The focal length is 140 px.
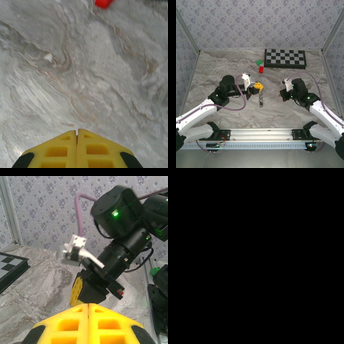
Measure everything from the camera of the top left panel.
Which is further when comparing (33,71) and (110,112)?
(33,71)

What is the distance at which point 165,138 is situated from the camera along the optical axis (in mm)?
204

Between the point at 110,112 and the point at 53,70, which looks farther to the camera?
the point at 53,70

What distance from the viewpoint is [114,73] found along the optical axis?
25.5 cm

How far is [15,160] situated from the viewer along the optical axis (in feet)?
0.759

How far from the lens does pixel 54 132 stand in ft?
0.777

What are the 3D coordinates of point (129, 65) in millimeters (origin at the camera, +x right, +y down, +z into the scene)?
(82, -33, 254)

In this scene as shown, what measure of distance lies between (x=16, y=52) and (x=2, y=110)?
0.137 meters

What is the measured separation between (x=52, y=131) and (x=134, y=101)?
0.146 m

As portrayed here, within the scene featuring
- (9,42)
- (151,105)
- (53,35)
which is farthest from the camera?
(9,42)

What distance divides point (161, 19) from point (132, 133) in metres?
0.222

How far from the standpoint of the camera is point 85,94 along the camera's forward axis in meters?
0.250

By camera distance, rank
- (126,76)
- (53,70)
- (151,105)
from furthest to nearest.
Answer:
(53,70), (126,76), (151,105)

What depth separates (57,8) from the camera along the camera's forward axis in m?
0.346

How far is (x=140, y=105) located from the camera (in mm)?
227

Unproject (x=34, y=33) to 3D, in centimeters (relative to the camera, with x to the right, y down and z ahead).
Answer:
(-12.0, -12.3, 33.1)

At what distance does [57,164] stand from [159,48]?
264 mm

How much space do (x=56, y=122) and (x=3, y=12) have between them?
364 mm

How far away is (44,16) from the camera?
1.137 ft

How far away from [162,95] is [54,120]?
182mm

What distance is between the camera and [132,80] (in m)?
0.243

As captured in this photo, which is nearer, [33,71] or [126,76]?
[126,76]

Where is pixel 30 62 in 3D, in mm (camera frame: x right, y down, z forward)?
(-118, -48, 301)
